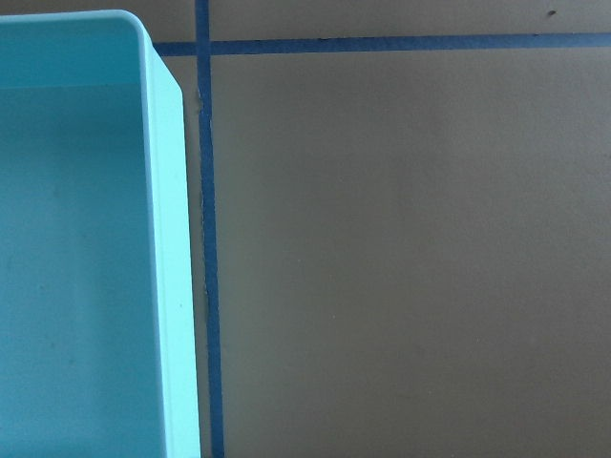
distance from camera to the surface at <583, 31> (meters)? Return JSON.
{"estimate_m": 0.332}
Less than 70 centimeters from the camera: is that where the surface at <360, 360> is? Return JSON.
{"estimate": true}
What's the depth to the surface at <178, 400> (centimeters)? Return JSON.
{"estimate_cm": 27.1}
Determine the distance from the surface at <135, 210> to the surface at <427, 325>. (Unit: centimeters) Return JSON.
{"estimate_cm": 24.3}
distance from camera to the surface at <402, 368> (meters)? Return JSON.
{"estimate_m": 0.349}
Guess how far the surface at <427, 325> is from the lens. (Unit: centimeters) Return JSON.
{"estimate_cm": 34.7}
